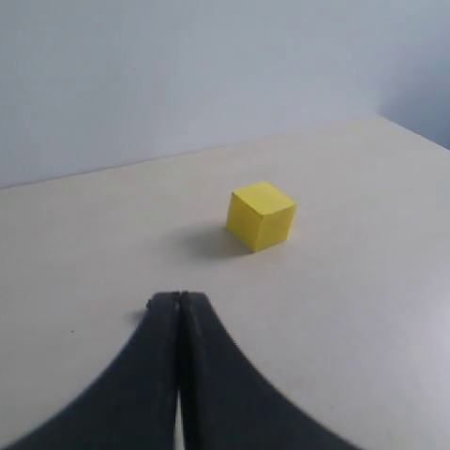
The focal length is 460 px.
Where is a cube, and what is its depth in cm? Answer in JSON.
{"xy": [262, 215], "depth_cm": 57.1}
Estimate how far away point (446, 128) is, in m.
1.247
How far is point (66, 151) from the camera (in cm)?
68.0
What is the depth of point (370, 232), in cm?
66.4
